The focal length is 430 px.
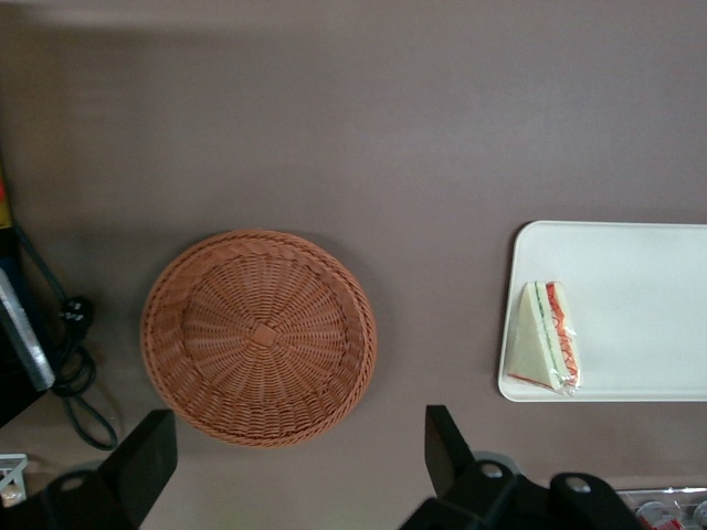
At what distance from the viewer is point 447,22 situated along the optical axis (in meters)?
0.507

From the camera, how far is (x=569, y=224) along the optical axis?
1.869 ft

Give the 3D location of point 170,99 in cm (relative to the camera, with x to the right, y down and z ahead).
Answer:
(-22.4, -20.6, 51.4)

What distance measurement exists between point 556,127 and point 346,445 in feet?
1.731

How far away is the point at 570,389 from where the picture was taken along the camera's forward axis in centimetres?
51.4

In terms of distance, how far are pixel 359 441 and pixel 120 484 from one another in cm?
56.8

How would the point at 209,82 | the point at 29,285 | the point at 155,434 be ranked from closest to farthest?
the point at 155,434
the point at 209,82
the point at 29,285

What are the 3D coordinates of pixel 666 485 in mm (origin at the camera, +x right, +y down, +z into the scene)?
(495, 343, 681)

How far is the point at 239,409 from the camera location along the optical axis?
59.0 centimetres

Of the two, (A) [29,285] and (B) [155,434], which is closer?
(B) [155,434]

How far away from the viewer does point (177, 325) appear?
1.831 feet

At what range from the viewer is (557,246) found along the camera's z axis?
0.577 meters

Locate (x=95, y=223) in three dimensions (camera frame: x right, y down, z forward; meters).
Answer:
(-0.334, -0.060, 0.544)

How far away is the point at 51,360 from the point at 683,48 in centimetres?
89.2

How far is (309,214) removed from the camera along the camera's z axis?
0.553m

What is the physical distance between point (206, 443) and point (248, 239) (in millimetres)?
331

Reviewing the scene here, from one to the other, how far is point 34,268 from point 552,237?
2.242 ft

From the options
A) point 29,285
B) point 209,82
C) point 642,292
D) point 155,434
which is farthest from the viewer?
point 642,292

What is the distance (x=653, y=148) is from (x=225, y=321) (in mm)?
603

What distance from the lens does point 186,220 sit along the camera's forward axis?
1.798 feet

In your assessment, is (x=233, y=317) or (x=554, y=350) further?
(x=233, y=317)

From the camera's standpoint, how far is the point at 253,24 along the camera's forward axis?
498 millimetres

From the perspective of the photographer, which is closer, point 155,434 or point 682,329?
point 155,434
